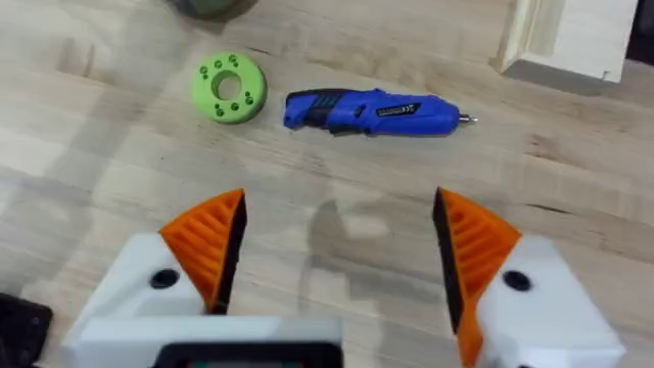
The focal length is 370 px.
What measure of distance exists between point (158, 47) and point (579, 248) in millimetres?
579

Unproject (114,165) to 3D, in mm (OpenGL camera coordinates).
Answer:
(-274, 16, -474)

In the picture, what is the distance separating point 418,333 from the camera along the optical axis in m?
0.445

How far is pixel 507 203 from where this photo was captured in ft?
1.484

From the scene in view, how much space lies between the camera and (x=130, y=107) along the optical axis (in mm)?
479

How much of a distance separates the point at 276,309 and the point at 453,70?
0.367 meters

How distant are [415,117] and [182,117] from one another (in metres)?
0.289

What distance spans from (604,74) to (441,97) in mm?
172

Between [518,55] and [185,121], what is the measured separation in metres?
0.406

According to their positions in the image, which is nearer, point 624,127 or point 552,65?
point 552,65

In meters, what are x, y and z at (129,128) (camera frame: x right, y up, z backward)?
(-0.258, 0.064, -0.477)

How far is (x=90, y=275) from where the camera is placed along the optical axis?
1.527 ft

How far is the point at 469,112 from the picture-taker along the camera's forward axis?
46.3 centimetres

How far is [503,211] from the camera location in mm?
452

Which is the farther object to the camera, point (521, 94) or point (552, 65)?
point (521, 94)

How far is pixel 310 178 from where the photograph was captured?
0.464 m

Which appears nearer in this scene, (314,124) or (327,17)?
(314,124)

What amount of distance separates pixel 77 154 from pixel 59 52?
13.8cm

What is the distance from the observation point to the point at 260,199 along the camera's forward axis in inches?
18.26

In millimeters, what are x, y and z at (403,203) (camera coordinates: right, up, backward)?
(87, -32, -457)

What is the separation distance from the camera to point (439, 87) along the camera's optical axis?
0.466 m
